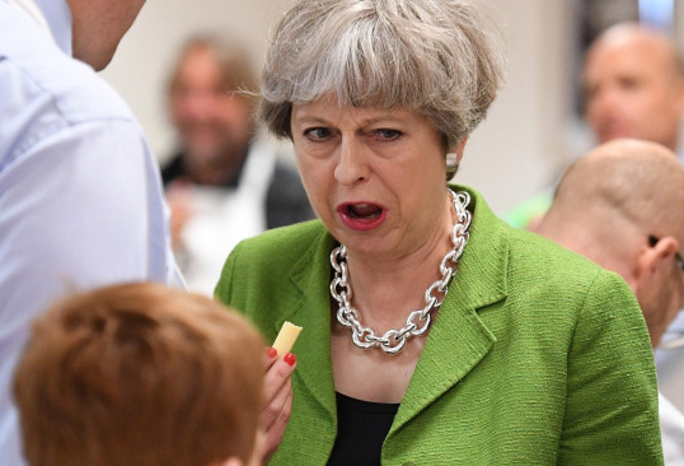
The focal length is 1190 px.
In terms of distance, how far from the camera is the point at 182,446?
1201 mm

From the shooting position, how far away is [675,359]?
10.9 ft

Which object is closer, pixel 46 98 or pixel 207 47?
pixel 46 98

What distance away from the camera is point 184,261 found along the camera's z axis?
424 centimetres

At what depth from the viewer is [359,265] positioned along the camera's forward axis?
2.09 meters

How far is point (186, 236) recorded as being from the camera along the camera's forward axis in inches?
169

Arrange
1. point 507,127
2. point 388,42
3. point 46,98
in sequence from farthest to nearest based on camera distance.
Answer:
1. point 507,127
2. point 388,42
3. point 46,98

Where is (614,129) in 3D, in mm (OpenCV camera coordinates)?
(958, -364, 4164)

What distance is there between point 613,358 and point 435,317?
0.31m

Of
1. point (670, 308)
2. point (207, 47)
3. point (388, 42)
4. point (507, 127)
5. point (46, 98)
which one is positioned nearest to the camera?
point (46, 98)

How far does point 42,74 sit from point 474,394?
34.0 inches

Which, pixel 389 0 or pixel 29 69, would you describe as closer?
pixel 29 69

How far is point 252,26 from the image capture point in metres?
7.01

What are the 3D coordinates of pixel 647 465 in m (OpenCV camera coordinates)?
(0.49, 0.37, 1.88)

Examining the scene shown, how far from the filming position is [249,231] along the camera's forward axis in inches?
170

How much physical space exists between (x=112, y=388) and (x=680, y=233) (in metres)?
1.47

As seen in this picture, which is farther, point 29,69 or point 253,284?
point 253,284

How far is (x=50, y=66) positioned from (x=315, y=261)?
795mm

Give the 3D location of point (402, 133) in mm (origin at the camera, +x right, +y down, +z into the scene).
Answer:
(99, -163, 1941)

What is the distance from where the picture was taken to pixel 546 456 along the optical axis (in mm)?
1843

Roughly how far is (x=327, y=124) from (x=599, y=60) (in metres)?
2.59

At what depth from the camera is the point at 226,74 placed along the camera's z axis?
15.3 ft

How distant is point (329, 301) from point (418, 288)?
166mm
